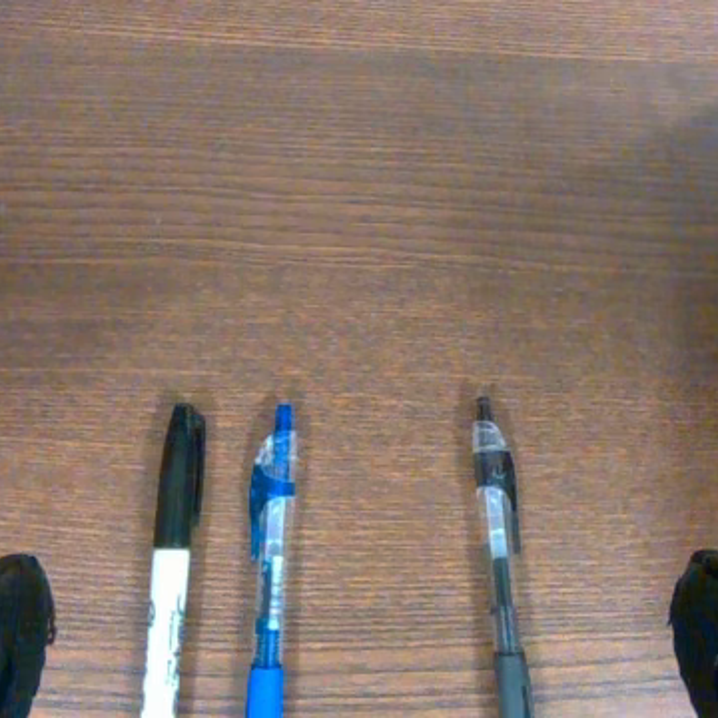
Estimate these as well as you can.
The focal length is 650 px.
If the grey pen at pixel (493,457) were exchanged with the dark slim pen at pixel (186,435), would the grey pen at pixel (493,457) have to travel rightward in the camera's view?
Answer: no
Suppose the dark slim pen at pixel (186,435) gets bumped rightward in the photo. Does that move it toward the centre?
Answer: yes
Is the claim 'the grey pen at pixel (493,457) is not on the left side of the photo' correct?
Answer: yes
